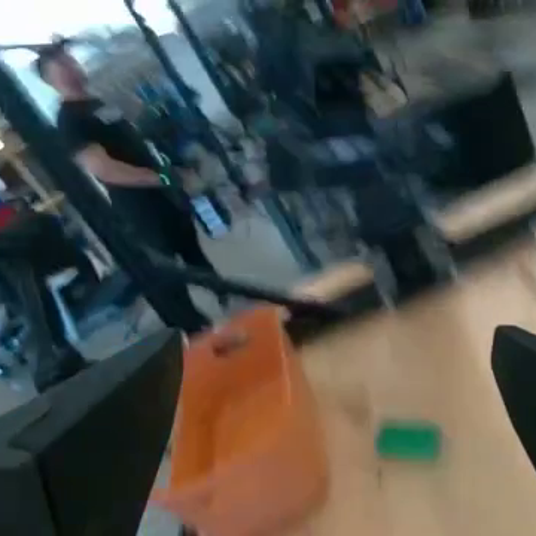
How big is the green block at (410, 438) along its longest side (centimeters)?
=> I'd say 7.1 cm.
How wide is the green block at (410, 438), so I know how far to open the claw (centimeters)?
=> My estimate is 4.0 cm.
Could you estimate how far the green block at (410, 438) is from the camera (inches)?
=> Somewhere near 20.2 in.
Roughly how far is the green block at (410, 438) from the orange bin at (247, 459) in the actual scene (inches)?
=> approx 7.2 in
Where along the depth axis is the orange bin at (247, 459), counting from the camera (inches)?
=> About 17.2 in from the camera.
